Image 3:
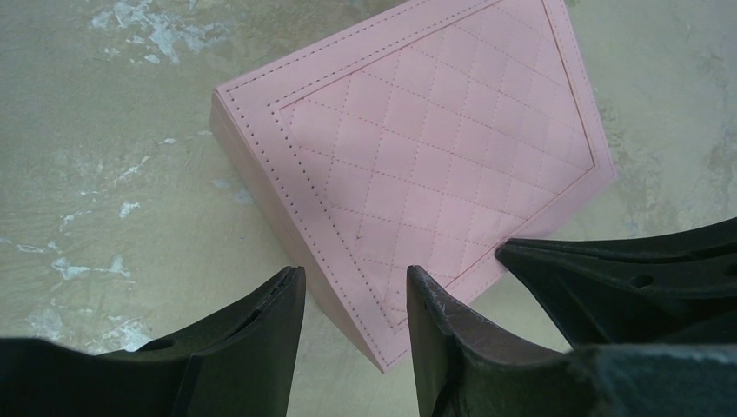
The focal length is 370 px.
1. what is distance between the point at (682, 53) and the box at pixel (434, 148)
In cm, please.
49.9
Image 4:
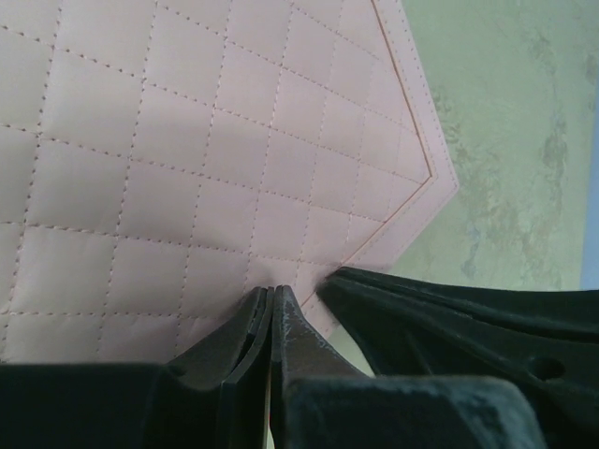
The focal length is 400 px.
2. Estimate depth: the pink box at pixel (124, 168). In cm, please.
11.6
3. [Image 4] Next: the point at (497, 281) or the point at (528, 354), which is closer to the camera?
point at (528, 354)
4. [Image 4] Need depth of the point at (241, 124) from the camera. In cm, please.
13.8
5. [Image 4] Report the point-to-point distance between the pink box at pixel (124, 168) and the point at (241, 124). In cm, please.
4.2
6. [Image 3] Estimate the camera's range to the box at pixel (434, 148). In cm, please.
21.1
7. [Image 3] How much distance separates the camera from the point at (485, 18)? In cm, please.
21.9
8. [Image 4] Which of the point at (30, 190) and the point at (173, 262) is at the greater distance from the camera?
point at (173, 262)
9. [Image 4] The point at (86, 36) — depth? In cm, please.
10.8
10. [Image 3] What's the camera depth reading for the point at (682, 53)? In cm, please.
49.0
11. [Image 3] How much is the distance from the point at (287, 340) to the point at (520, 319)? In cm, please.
33.8
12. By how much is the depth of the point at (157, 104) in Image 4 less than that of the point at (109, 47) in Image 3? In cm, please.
10.8
